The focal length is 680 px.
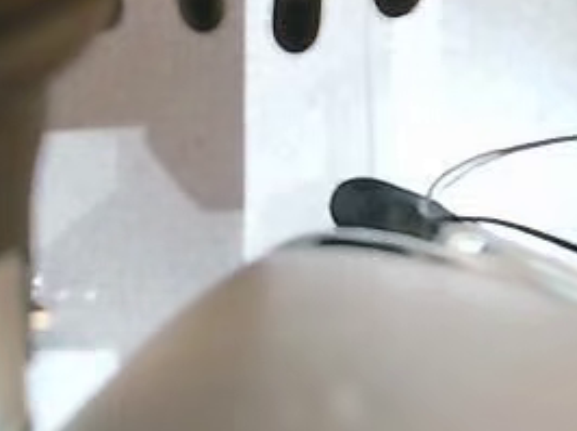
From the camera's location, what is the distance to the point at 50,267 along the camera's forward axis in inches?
28.03

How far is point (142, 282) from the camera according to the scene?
2.244ft

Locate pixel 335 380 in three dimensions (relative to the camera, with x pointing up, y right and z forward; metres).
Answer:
(-0.025, 0.007, 0.107)

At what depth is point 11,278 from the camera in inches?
3.10

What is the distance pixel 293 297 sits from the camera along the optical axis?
0.121 meters

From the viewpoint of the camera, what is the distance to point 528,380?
0.122m

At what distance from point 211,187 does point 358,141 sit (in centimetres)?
15.0

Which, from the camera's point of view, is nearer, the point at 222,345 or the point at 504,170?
the point at 222,345

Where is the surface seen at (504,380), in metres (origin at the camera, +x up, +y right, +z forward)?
(-0.027, 0.035, 0.120)

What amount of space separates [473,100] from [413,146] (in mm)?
65

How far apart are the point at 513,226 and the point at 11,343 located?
0.577 metres

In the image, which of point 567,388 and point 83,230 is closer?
point 567,388

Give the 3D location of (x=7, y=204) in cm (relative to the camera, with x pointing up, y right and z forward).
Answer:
(0.1, -3.1, 7.2)

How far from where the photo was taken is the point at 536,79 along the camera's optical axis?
2.040 ft

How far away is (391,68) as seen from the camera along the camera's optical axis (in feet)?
2.138

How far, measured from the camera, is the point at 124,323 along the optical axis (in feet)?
2.247

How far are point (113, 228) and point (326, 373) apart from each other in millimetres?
620

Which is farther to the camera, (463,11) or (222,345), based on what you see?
(463,11)

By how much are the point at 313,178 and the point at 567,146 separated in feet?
0.708

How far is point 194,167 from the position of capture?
68.3 centimetres
